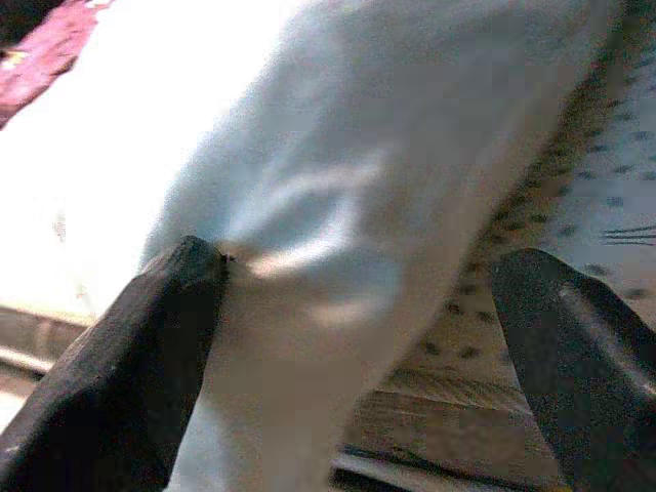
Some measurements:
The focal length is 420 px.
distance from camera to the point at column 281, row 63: 3.5 in
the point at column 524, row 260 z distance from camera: 3.6 in
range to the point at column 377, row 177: 3.8 in
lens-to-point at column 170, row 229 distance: 3.9 in
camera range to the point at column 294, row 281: 3.8 in
